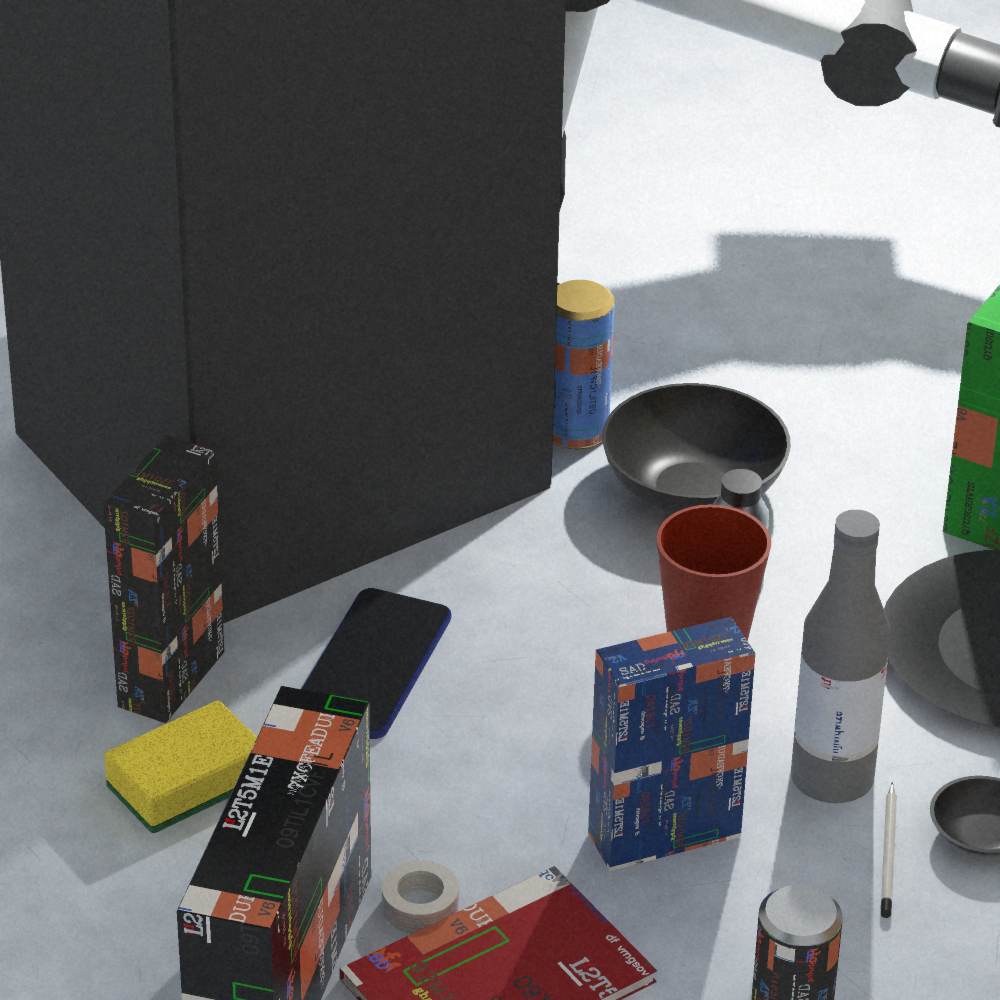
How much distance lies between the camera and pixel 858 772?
248.2cm

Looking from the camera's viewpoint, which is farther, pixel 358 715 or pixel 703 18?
pixel 703 18

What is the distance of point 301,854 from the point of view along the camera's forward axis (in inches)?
87.18

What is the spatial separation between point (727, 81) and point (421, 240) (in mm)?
783

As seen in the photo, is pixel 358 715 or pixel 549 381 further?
pixel 549 381

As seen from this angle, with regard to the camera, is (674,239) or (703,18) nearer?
(703,18)

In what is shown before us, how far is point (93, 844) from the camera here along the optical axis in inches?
96.52

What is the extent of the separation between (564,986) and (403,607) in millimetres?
408

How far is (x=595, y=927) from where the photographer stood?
2380mm

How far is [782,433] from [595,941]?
54.5 cm

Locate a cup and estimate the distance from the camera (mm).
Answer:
(711,565), 2625 mm

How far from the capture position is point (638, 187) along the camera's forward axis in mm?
3112

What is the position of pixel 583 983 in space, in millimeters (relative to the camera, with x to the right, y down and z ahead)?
(56, 322, 2339)

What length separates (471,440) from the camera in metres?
2.690

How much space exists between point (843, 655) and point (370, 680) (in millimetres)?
372

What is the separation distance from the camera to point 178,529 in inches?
97.42

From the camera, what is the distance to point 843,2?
2.812m

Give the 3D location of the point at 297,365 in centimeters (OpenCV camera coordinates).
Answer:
(-14.6, -9.7, 253.9)
